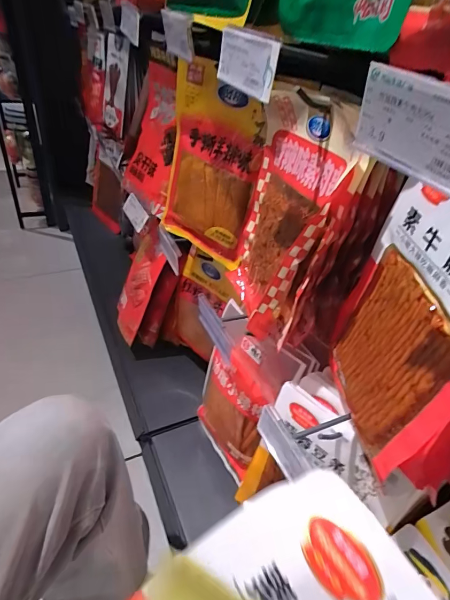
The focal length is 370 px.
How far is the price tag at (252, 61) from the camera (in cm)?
31.5
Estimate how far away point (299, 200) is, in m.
0.421
